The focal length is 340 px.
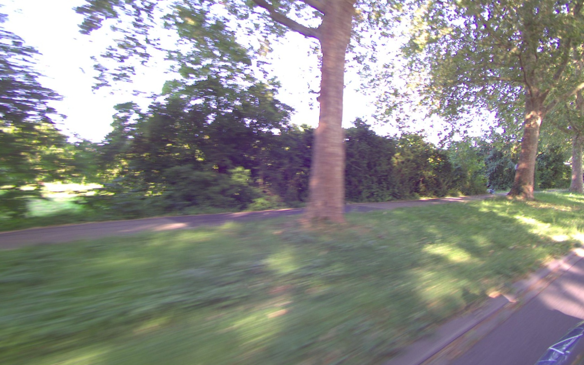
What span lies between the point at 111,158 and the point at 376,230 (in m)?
11.5

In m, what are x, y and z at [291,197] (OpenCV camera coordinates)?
(-0.04, 0.61, 15.02)

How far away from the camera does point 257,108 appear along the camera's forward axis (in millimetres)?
13522

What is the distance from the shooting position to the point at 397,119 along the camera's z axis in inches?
779

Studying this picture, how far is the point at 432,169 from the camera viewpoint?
23.0m

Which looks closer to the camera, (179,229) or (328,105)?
(179,229)

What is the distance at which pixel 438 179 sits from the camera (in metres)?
24.2

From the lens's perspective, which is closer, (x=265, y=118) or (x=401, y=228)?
(x=401, y=228)

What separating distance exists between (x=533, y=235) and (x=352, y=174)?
10.9 m

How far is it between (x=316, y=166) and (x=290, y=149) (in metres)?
6.54

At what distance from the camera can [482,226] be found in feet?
29.9

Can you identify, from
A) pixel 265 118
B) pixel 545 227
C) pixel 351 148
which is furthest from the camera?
pixel 351 148

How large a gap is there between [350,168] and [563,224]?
32.1 feet

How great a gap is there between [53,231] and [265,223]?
4578 millimetres

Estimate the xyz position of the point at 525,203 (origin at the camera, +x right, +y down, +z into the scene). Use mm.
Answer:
(10962, 929, 16444)

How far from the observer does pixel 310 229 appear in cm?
749

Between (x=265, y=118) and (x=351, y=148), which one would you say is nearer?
(x=265, y=118)

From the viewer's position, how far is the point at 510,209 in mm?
13034

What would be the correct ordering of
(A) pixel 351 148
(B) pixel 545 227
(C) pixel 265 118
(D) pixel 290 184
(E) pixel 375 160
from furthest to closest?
(E) pixel 375 160 → (A) pixel 351 148 → (D) pixel 290 184 → (C) pixel 265 118 → (B) pixel 545 227

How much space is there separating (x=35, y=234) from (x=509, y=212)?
13.9 m

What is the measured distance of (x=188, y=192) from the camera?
40.9ft

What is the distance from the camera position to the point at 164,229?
7444 millimetres

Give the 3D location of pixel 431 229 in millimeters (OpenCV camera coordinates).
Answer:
(3270, 1068, 8153)
